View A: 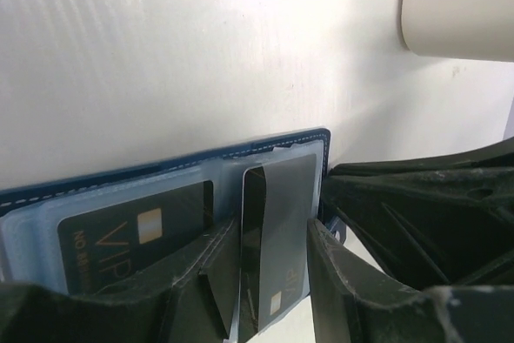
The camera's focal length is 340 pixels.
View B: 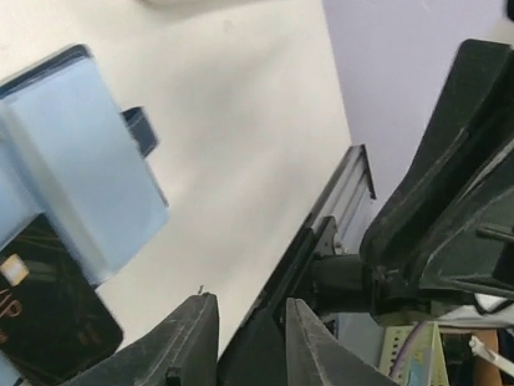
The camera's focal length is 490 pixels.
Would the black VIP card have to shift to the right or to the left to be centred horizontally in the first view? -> right
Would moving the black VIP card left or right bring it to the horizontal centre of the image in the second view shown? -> right
